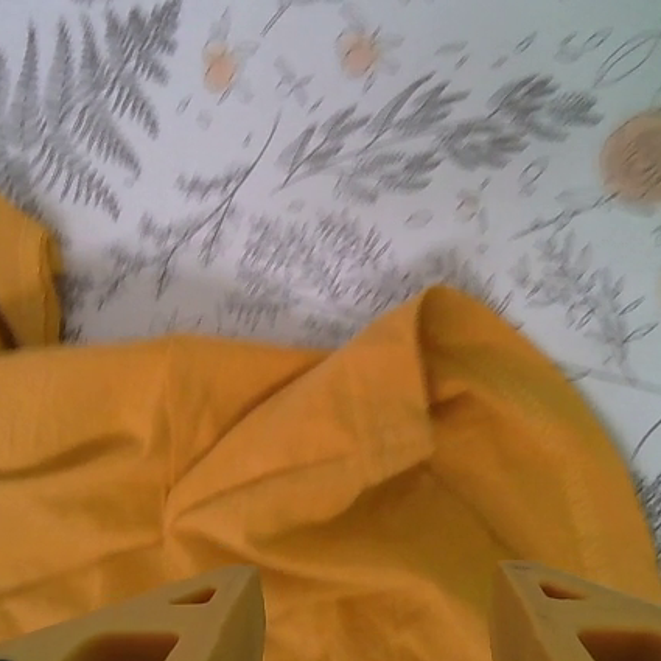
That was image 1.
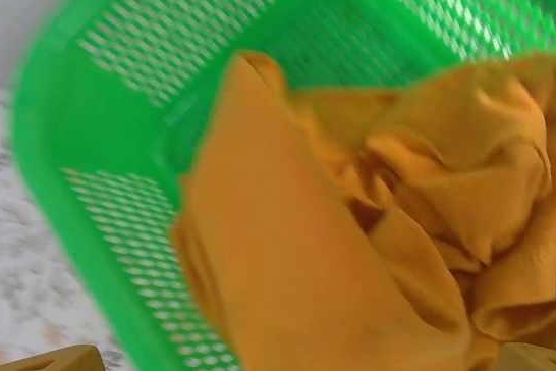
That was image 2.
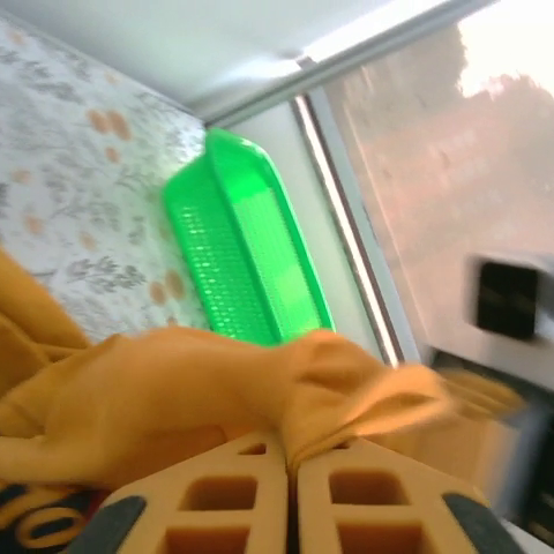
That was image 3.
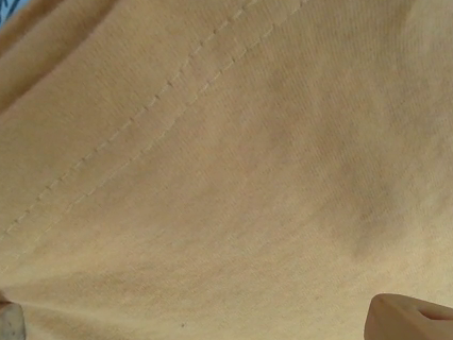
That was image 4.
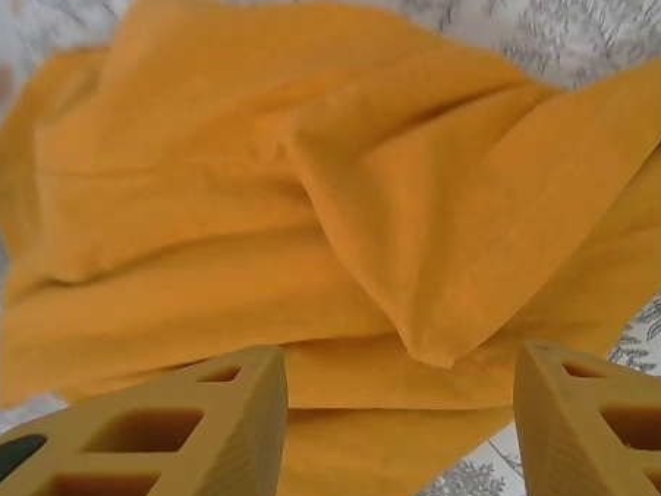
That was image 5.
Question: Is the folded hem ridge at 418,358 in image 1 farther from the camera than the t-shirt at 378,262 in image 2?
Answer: Yes.

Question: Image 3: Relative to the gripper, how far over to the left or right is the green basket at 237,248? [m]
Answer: left by 0.060

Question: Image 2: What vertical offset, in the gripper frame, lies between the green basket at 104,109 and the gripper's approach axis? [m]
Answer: up by 0.022

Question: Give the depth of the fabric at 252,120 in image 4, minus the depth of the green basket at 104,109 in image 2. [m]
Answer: -0.169

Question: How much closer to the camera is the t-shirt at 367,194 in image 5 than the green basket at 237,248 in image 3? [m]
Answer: 0.306

